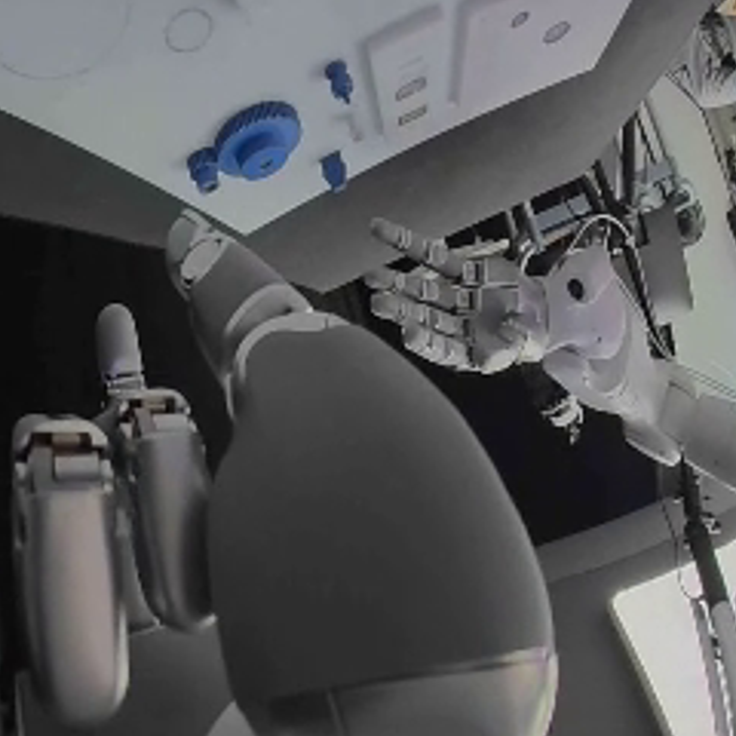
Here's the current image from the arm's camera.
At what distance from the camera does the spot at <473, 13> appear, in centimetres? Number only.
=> 22.2
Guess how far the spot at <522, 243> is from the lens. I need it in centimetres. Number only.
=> 163.7
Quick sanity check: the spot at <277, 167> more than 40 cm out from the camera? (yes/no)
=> No
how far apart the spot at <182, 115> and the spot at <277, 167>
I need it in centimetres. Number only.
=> 7.9
